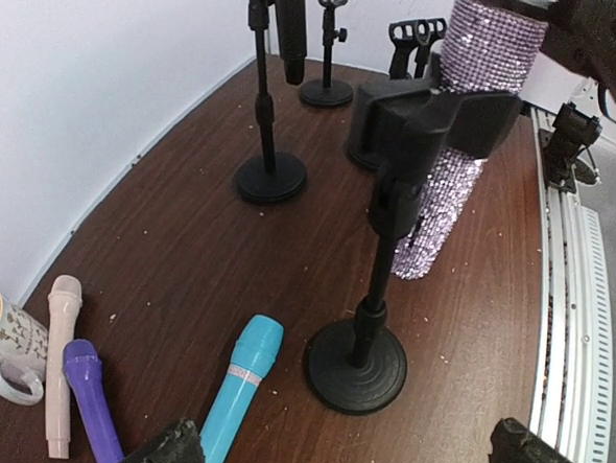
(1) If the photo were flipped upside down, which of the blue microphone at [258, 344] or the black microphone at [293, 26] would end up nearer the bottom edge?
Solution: The black microphone.
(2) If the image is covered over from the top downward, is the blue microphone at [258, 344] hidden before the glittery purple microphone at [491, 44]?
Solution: No.
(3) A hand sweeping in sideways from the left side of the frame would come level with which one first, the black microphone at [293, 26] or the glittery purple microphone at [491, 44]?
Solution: The black microphone.
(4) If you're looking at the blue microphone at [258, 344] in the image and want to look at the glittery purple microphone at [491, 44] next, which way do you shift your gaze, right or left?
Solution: Right.
